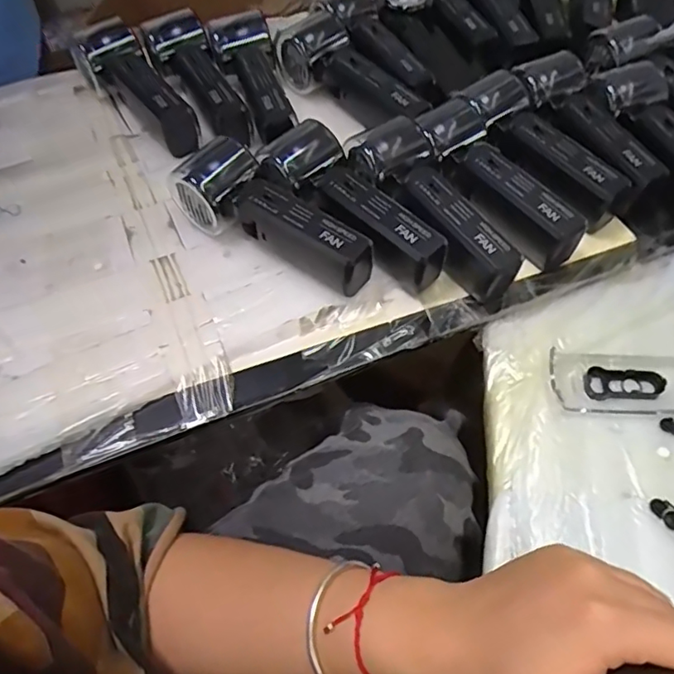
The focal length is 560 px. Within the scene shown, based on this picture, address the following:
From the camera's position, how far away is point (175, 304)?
40.5cm

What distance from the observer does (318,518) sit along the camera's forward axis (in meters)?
0.35

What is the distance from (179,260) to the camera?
429 millimetres

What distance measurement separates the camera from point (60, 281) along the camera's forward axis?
422 millimetres

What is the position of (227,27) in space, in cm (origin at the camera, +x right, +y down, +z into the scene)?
(-10.2, -28.8, 52.0)

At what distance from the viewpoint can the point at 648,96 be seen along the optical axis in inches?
19.10

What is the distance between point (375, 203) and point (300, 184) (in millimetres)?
67

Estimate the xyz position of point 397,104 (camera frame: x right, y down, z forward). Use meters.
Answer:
(0.051, -0.195, 0.467)

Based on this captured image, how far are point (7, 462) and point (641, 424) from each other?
0.40 meters

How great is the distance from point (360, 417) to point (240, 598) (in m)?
0.15

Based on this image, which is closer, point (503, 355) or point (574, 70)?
point (503, 355)

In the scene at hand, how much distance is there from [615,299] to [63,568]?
1.294 ft

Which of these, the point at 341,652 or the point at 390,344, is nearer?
the point at 341,652

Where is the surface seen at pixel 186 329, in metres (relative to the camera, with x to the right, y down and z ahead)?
(-0.105, -0.005, 0.392)

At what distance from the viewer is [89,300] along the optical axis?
0.41 metres

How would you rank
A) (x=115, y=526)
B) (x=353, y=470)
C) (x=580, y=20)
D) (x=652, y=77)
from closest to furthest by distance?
(x=115, y=526) < (x=353, y=470) < (x=652, y=77) < (x=580, y=20)

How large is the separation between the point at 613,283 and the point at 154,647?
0.39 m

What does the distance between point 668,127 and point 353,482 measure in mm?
372

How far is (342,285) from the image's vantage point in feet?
1.26

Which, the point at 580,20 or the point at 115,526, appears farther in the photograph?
the point at 580,20

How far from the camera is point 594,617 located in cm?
20.7

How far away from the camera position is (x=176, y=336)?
388 millimetres

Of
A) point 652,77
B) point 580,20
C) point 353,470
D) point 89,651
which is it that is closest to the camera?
point 89,651
